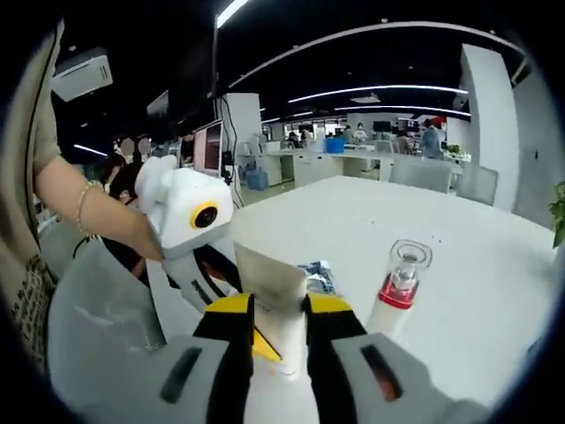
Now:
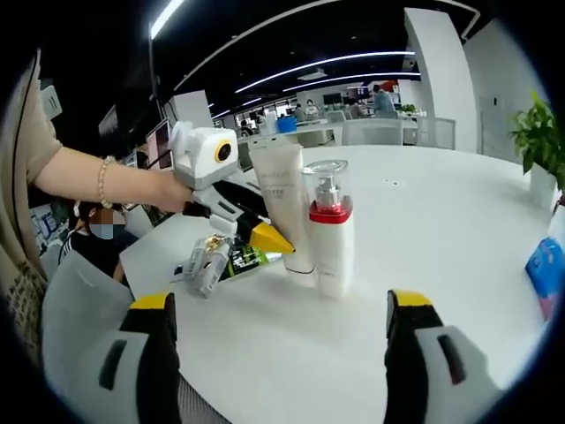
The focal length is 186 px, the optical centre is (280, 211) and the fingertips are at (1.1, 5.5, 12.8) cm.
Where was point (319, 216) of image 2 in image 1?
[389, 299]
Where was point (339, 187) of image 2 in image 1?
[417, 276]
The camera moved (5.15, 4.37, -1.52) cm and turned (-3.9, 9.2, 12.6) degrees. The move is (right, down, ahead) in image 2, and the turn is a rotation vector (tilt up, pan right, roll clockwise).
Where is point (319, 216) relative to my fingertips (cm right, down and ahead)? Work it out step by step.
Same point in image 1: (389, 299)
Lens distortion: too large to triangulate
Estimated depth ≈ 16.4 cm
Right of the camera = (x - centre x) * depth / focal length = (319 - 280) * 16.4 / 186 = 3.4 cm
Down from the camera = (y - centre y) * depth / focal length = (216 - 211) * 16.4 / 186 = 0.4 cm
From the fingertips = (right, down, depth) - fingertips = (3.4, 0.4, 16.4) - (1.1, 5.5, 12.8) = (2.3, -5.1, 3.6) cm
Would closing now pinch that exact spot? no
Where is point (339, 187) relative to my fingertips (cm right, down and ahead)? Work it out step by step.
Same point in image 1: (417, 276)
Lens distortion: too large to triangulate
Estimated depth ≈ 15.7 cm
Right of the camera ≈ 5.2 cm
Down from the camera ≈ -2.1 cm
From the fingertips = (right, down, depth) - fingertips = (5.2, -2.1, 15.7) - (1.1, 5.5, 12.8) = (4.1, -7.6, 2.9) cm
Would closing now pinch that exact spot? no
